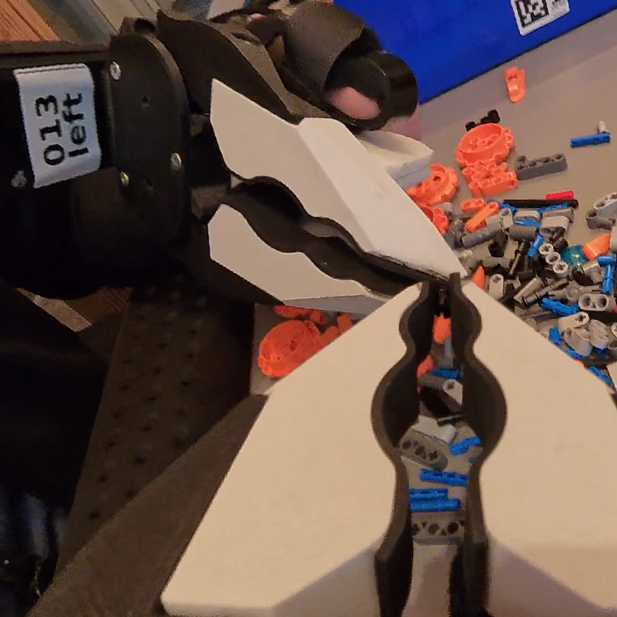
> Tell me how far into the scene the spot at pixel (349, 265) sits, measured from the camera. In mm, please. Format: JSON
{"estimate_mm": 178}
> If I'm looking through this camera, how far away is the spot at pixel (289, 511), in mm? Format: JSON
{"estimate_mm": 75}
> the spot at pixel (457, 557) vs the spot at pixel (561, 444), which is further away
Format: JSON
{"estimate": "spot at pixel (457, 557)"}
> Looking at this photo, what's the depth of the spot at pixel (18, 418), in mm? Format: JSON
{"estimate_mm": 375}
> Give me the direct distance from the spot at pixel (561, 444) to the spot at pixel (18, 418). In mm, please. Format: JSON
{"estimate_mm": 360}
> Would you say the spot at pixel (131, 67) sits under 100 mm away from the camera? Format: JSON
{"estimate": false}
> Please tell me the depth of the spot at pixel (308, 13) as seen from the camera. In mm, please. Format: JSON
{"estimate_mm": 192}
